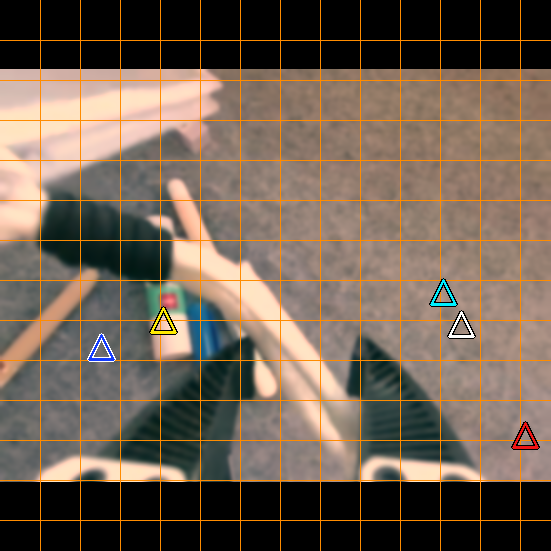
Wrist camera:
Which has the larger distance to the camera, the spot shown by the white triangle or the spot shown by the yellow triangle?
spot shown by the white triangle

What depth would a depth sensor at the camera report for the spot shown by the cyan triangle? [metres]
0.244

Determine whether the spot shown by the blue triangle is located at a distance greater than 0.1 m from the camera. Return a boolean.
true

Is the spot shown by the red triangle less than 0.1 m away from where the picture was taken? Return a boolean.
false

